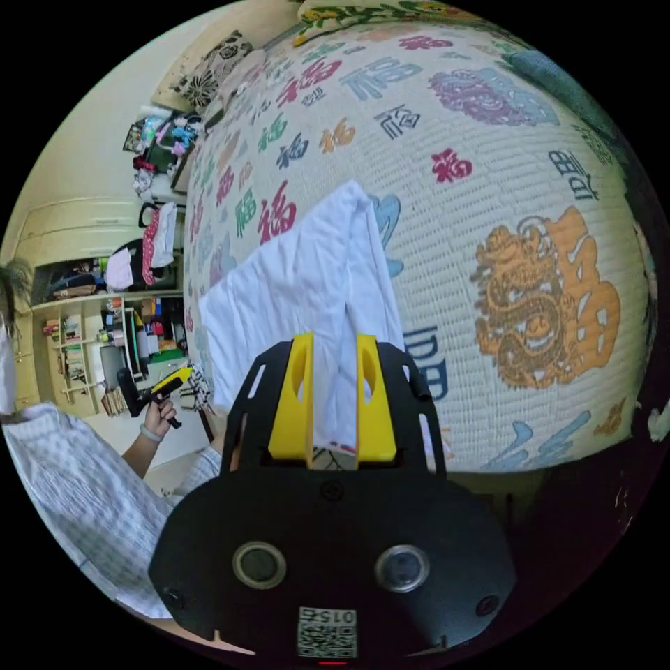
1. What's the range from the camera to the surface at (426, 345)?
~19.6 cm
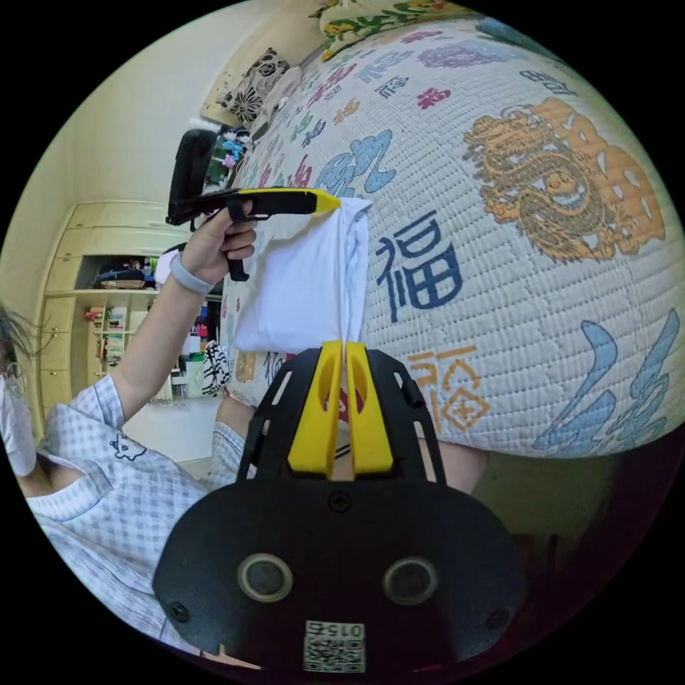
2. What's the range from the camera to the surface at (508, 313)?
~9.9 cm
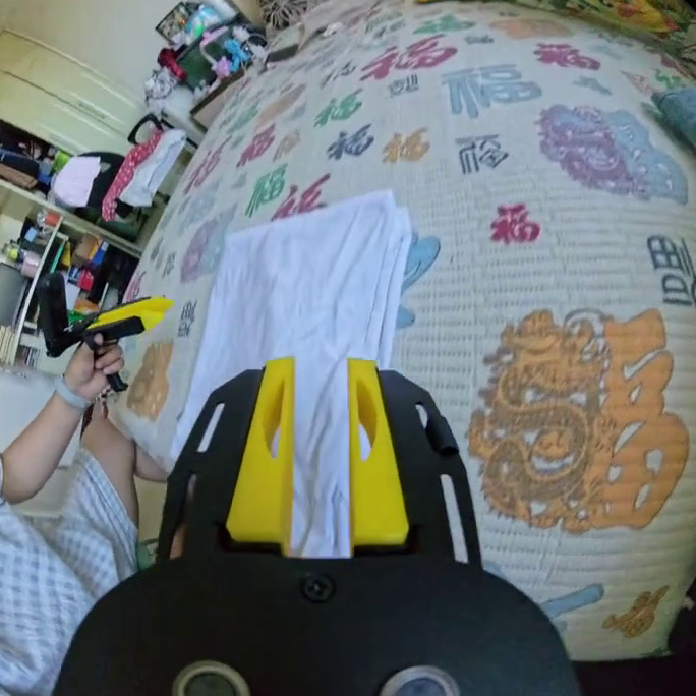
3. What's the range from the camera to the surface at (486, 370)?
~21.0 cm
